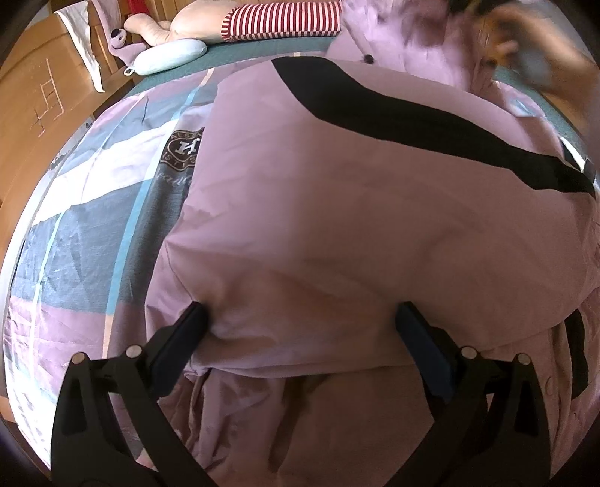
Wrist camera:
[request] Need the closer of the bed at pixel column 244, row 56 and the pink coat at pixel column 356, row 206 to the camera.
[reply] The pink coat is the nearer one.
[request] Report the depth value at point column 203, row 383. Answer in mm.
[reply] Its depth is about 100 mm.
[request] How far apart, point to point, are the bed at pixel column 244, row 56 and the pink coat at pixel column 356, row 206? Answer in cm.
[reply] Roughly 65.0 cm in a straight line.
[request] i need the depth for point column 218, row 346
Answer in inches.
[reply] I'd say 3.9 in.
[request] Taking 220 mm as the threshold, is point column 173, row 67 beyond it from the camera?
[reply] yes
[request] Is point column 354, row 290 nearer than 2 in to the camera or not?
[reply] no
